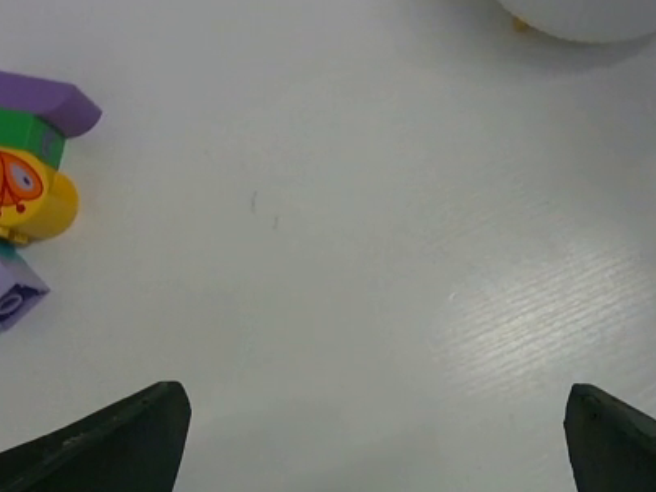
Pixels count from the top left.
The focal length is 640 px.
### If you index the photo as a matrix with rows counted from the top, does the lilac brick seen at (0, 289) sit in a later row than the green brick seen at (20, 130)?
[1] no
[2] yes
[2]

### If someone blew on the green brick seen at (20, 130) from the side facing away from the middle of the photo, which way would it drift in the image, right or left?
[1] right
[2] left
[1]

